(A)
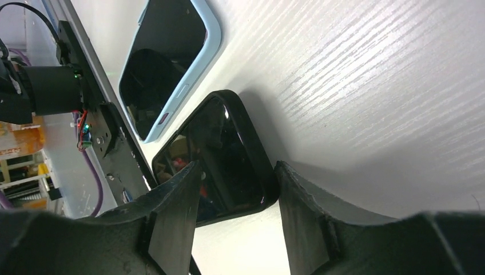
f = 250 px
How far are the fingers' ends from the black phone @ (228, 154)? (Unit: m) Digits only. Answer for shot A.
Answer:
0.012
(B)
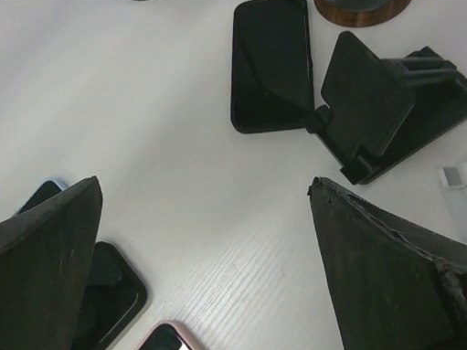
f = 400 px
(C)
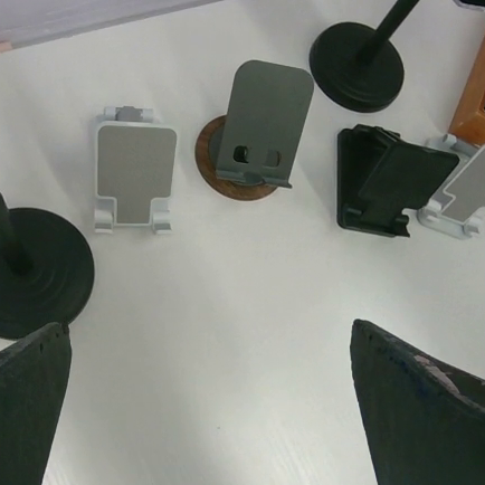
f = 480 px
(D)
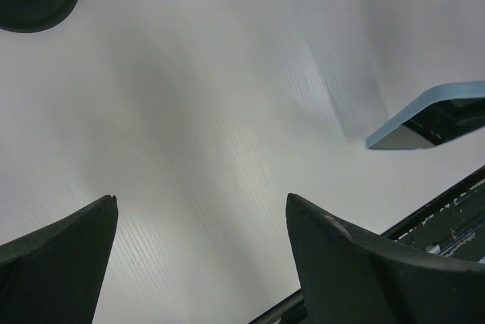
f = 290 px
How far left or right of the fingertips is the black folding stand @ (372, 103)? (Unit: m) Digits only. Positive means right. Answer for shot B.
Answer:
0.108
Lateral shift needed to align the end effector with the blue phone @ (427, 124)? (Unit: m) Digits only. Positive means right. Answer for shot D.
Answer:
0.187
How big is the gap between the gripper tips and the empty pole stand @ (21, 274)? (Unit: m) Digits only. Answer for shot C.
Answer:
0.279
